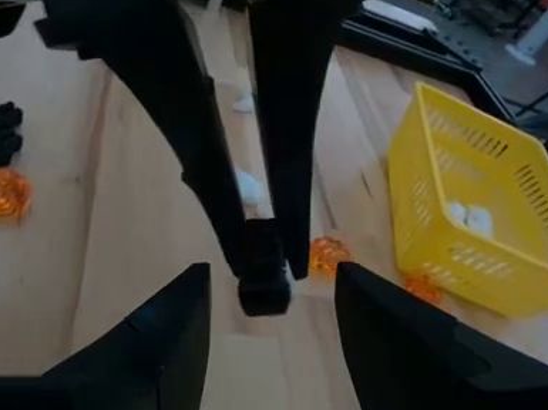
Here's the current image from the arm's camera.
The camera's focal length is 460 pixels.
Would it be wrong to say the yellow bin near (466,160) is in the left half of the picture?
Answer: yes
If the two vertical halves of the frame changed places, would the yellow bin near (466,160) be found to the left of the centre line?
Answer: yes
